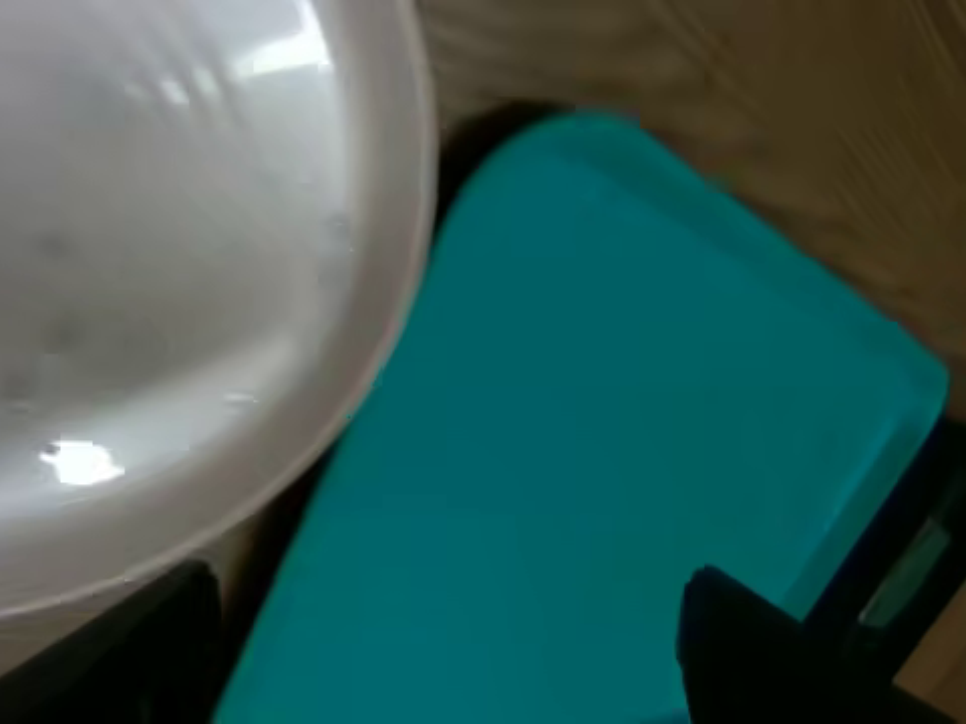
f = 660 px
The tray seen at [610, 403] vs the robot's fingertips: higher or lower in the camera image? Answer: higher
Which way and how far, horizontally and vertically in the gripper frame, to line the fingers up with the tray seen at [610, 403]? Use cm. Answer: right: 6.6 / down: 6.0
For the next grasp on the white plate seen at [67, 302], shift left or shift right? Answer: left
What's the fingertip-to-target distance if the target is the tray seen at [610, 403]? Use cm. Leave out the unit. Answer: 18.6
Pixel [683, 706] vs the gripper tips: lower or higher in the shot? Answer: lower
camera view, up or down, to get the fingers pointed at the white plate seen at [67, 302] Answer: up
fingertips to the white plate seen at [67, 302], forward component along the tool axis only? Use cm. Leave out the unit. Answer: 7.3
